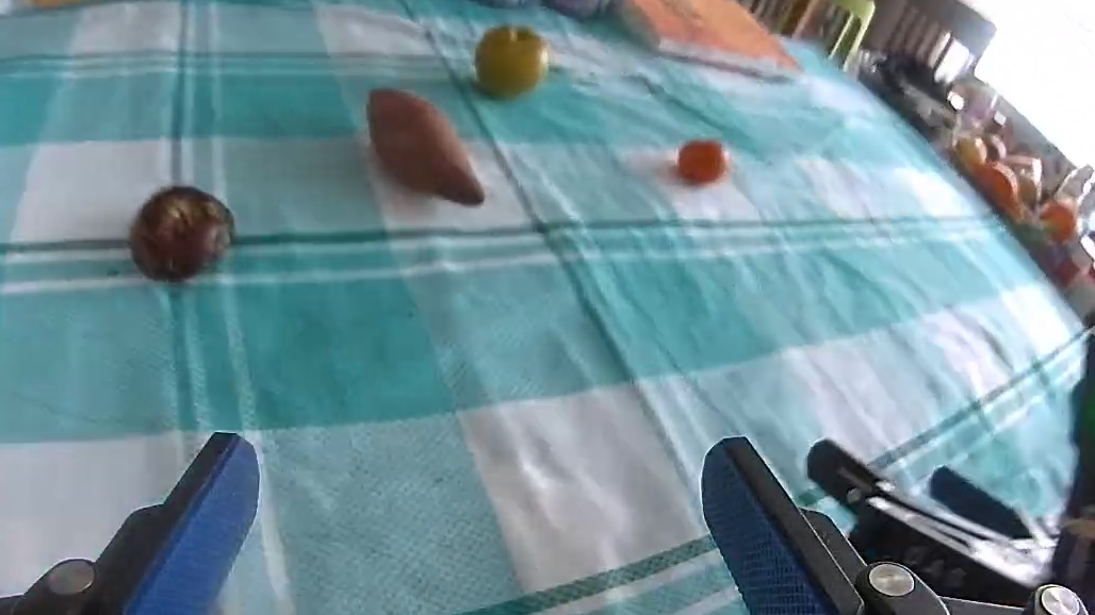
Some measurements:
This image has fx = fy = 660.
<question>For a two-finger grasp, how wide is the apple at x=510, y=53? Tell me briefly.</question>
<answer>Approximately 4.7 cm.</answer>
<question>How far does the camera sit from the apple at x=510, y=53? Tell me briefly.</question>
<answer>39.9 cm.</answer>
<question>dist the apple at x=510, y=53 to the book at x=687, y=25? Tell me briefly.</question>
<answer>The distance is about 28.4 cm.</answer>
